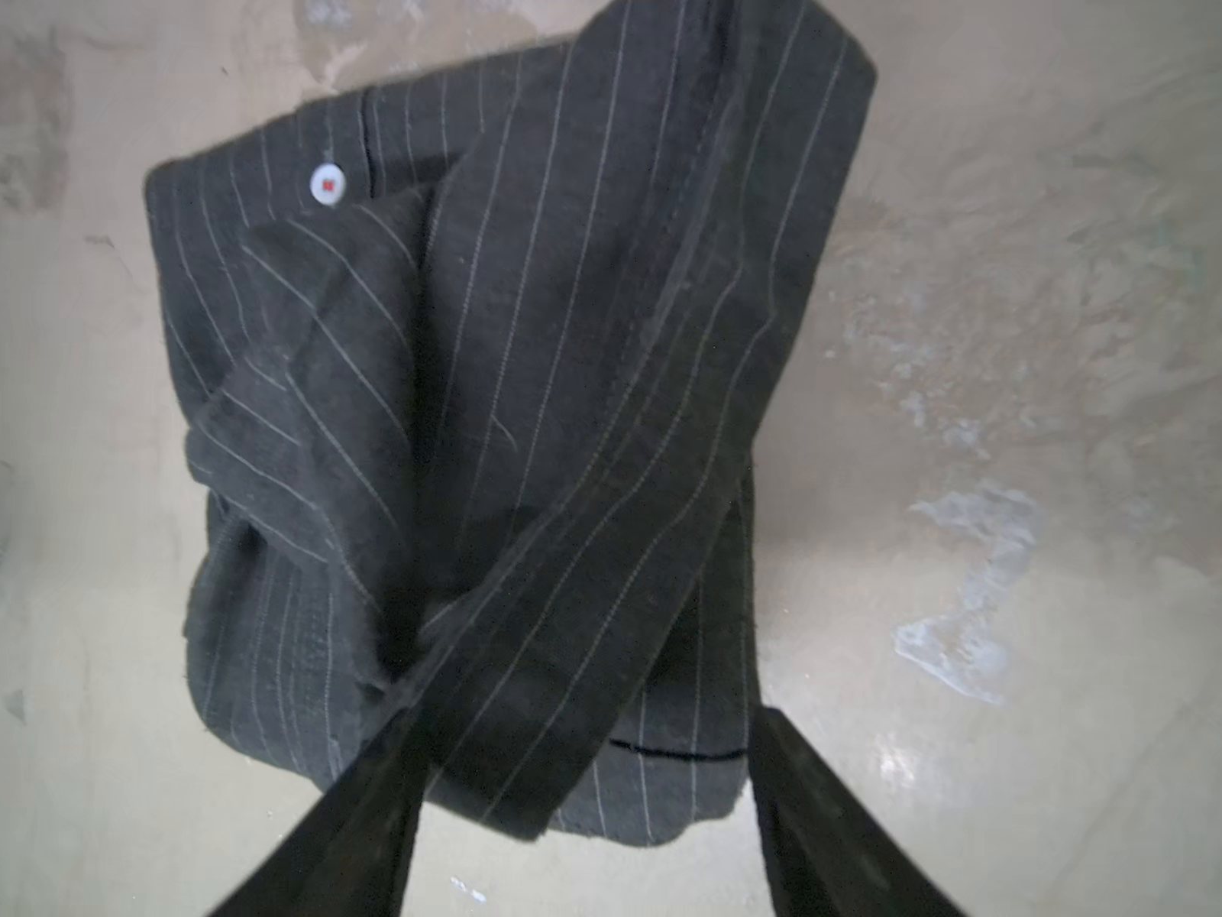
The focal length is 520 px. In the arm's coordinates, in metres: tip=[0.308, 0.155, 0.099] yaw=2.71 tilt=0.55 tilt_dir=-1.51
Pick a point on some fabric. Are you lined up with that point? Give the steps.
Fabric: pixel (476, 361)
Where the gripper would land: (581, 747)
Error right in the image ≈ -0.038 m
Error up in the image ≈ 0.074 m
Image right, in the arm's axes = (cos(yaw), sin(yaw)) = (cos(2.71), sin(2.71)) = (-0.908, 0.418)
Image up, in the arm's axes = (-sin(yaw), cos(yaw)) = (-0.418, -0.908)
Move = error right × image right + error up × image up = -0.038 × (-0.908, 0.418) + 0.074 × (-0.418, -0.908) = (0.004, -0.083) m
Goal = tip + move = (0.308, 0.155) + (0.004, -0.083) = (0.312, 0.072) m
Length of the move = √(0.004² + (-0.083)²) = 0.083 m
Lined up (within 0.02 m)? 0.083 ≥ 0.02, so no
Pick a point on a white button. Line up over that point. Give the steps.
White button: pixel (329, 183)
Where the gripper would land: (581, 747)
Error right in the image ≈ -0.093 m
Error up in the image ≈ 0.131 m
Image right, in the arm's axes = (cos(yaw), sin(yaw)) = (cos(2.71), sin(2.71)) = (-0.908, 0.418)
Image up, in the arm's axes = (-sin(yaw), cos(yaw)) = (-0.418, -0.908)
Move = error right × image right + error up × image up = -0.093 × (-0.908, 0.418) + 0.131 × (-0.418, -0.908) = (0.030, -0.158) m
Goal = tip + move = (0.308, 0.155) + (0.030, -0.158) = (0.338, -0.003) m
Length of the move = √(0.030² + (-0.158)²) = 0.161 m
Lined up before the move (within 0.02 m)? 0.161 ≥ 0.02, so no
